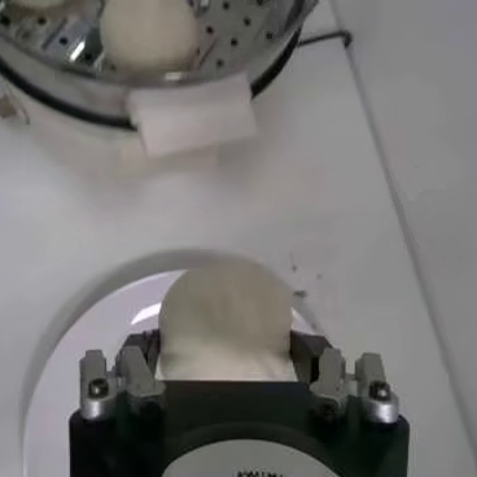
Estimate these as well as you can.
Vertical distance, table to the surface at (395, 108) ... 4.4 cm
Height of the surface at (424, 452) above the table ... 0.0 cm
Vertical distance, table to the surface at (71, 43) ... 14.5 cm
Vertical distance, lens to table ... 45.7 cm
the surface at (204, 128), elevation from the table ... 19.7 cm
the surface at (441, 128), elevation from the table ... 9.7 cm
